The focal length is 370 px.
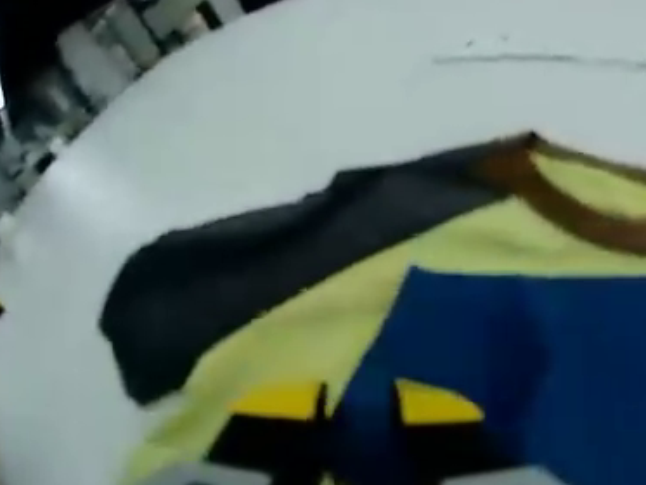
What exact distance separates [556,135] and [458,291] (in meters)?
0.112

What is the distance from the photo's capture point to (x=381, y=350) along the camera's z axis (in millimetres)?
142

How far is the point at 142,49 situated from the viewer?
432.6 centimetres

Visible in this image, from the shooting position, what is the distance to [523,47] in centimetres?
23.1

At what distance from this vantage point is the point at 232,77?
1.748ft

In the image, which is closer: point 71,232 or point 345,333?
point 345,333

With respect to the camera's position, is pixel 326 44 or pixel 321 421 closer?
pixel 321 421

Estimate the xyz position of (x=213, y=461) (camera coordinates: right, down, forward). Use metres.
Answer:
(-0.026, 0.051, 0.071)

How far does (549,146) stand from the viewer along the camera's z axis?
161mm

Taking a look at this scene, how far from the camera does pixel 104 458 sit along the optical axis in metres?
0.175

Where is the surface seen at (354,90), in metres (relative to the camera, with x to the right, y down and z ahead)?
(0.027, -0.134, 0.304)

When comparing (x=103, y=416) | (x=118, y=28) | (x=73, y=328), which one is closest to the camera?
(x=103, y=416)

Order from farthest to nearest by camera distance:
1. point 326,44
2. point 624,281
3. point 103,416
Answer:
1. point 326,44
2. point 103,416
3. point 624,281

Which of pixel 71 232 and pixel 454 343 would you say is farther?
pixel 71 232

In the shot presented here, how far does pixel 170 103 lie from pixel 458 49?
0.577 metres

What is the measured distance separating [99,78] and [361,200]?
5643 millimetres

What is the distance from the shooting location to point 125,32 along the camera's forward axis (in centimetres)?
405.8

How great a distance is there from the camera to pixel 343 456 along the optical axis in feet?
0.359

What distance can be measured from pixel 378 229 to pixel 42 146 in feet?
18.324

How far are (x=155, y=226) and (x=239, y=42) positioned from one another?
0.595 meters

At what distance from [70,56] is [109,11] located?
85.2 centimetres

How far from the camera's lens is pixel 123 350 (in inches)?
8.63

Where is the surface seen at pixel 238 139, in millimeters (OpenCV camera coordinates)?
(-87, -103, 352)
